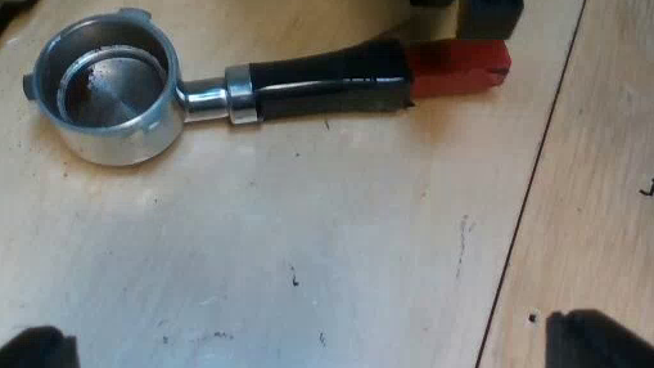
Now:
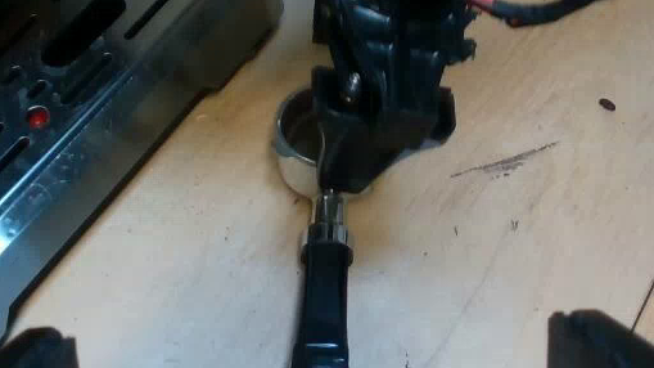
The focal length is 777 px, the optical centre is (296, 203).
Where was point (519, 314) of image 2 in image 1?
[406, 202]
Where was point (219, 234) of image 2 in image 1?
[56, 173]
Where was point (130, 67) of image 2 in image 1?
out of view
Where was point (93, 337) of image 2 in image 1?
out of view
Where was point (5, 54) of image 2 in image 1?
out of view
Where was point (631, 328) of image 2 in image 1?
[524, 196]
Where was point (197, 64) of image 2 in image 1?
out of view
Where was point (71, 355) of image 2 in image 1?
on the gripper
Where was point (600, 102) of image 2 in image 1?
out of view
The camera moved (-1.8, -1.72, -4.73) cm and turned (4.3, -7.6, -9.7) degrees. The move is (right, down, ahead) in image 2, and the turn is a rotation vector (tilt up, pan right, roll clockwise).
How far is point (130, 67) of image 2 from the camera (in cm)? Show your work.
Match in image 1: out of view, so can't triangulate
Depth by eye: about 38.8 cm
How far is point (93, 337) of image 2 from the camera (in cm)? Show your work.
Match in image 1: out of view, so can't triangulate
Depth by eye: about 37.4 cm
